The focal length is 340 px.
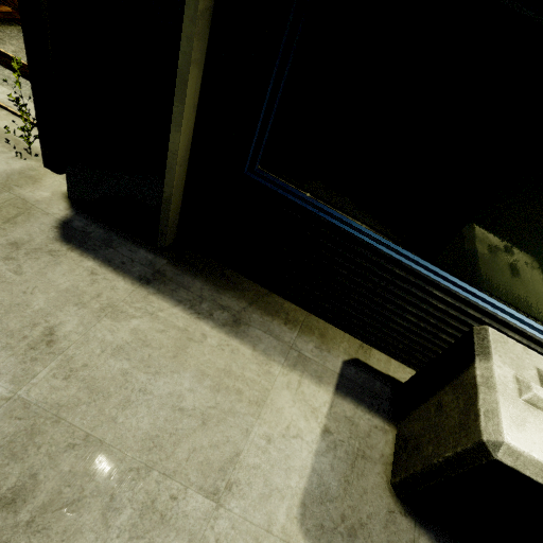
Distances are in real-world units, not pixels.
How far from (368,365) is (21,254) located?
9.42 ft

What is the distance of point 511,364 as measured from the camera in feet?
6.54

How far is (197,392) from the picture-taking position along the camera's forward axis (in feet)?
7.50

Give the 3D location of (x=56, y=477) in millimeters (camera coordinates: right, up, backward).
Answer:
(-1094, -1067, -1757)

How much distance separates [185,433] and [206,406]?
0.21 metres

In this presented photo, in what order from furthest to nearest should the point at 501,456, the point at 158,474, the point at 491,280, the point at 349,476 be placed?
1. the point at 491,280
2. the point at 349,476
3. the point at 158,474
4. the point at 501,456

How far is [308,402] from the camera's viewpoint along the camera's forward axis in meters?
2.48

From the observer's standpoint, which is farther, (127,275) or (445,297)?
(127,275)

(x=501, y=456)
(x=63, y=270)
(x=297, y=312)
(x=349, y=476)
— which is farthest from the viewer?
(x=297, y=312)

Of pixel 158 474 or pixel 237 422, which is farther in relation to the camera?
pixel 237 422

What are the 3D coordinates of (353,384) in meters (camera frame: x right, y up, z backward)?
(0.69, -0.95, -2.73)

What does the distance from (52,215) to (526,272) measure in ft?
12.2

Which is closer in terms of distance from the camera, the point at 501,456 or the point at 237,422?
the point at 501,456

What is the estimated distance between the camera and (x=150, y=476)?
1869 millimetres

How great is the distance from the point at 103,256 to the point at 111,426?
1413 mm

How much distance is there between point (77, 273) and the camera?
268cm

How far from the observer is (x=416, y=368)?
9.91 feet

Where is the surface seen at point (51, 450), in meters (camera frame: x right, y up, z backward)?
(-1.16, -0.96, -1.84)

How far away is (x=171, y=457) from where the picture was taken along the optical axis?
1.97 m

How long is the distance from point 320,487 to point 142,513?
105 centimetres

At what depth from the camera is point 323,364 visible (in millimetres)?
2779

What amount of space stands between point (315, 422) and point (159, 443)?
106cm

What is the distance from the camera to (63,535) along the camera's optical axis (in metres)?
1.61
